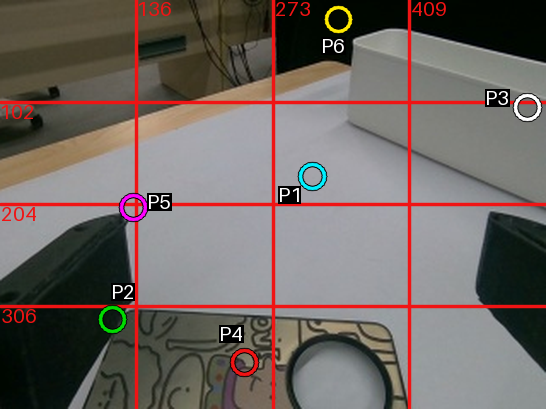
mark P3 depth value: 30.3 cm
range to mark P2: 7.9 cm
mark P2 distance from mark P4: 13.9 cm
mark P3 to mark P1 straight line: 18.6 cm
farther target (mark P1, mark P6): Mark P6
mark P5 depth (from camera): 32.0 cm
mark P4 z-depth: 20.2 cm
